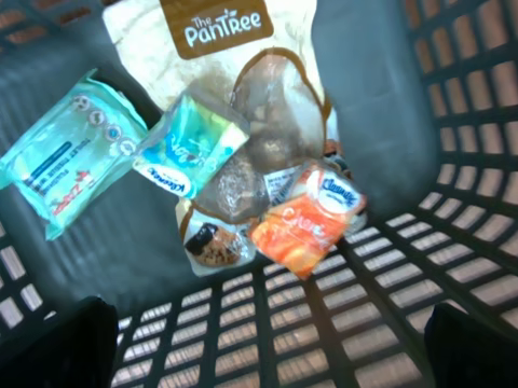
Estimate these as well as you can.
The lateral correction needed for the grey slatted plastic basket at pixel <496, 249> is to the right.
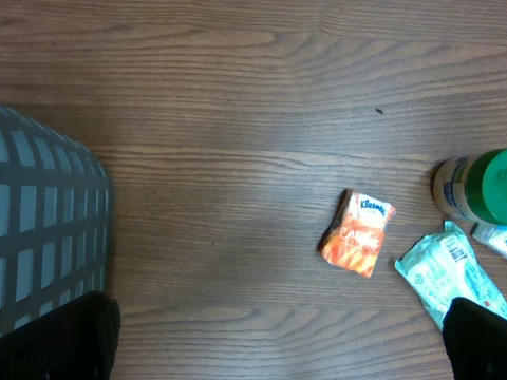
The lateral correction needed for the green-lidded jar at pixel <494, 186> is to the right.
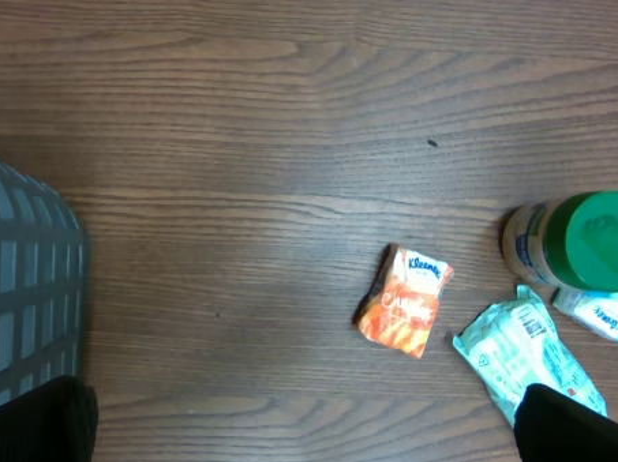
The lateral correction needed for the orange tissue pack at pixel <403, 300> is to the right.
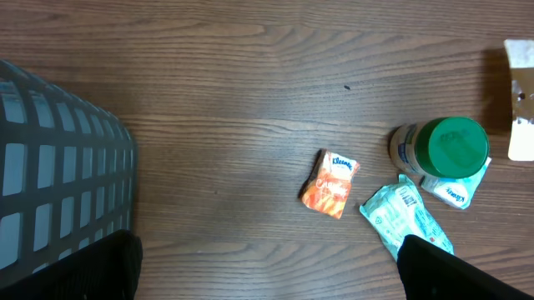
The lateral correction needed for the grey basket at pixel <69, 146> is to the left.
